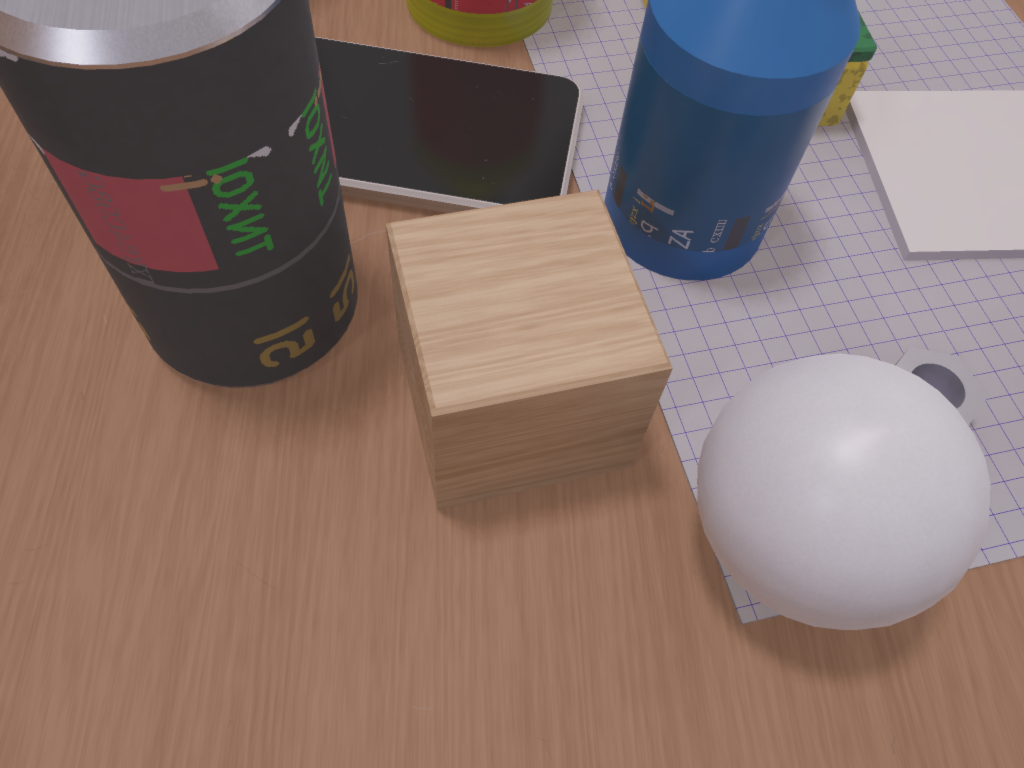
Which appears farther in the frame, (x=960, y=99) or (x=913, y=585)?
(x=960, y=99)

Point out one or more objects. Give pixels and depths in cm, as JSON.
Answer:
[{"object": "ball", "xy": [843, 492], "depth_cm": 17.4}]

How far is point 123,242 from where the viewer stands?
0.191 metres

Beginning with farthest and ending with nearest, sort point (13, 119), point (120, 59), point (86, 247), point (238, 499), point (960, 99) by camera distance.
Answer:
point (960, 99)
point (13, 119)
point (86, 247)
point (238, 499)
point (120, 59)

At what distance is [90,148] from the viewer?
0.542 ft

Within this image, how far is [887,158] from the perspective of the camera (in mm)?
307

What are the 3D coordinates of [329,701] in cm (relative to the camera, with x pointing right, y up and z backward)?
(-4.5, -7.9, -20.7)

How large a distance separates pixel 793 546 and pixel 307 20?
6.02 inches

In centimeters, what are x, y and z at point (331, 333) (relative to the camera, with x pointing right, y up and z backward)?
(-5.4, 1.5, -24.8)

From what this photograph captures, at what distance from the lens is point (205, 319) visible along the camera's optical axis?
0.215 meters

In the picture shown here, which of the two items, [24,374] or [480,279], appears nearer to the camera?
[480,279]

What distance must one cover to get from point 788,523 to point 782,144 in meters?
0.110

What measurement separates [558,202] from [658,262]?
0.223 ft

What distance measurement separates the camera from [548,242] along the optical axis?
211mm

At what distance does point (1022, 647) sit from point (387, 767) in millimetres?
170

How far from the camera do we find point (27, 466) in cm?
23.4

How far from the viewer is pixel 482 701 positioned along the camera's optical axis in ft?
0.685

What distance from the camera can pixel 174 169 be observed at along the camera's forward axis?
0.559 ft
